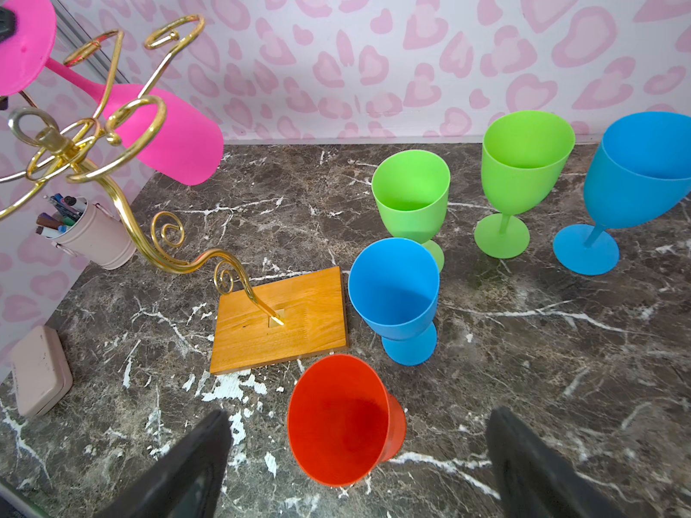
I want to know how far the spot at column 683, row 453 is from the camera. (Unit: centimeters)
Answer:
27 cm
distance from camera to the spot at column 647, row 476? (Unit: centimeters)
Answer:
27 cm
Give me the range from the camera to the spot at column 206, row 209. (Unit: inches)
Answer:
26 in
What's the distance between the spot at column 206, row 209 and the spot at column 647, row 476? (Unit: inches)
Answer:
30 in
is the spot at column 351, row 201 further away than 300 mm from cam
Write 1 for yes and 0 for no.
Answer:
1
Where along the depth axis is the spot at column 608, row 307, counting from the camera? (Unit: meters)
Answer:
0.34 m
